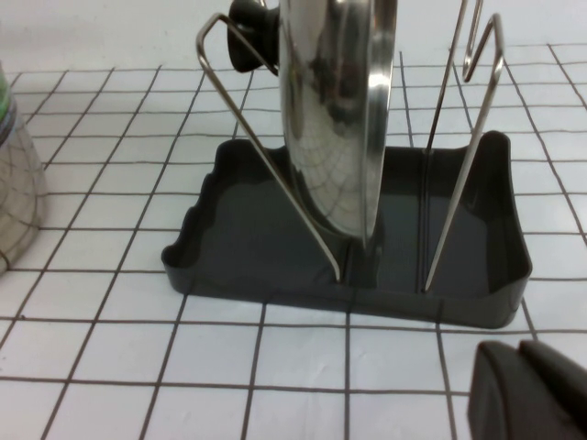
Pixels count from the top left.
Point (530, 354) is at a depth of 4 inches.
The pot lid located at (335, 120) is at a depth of 9 inches.
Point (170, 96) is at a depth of 21 inches.
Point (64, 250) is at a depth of 15 inches.
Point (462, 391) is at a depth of 12 inches.
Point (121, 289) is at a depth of 14 inches.
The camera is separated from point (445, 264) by 14 inches.
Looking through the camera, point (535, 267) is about 14 inches away.
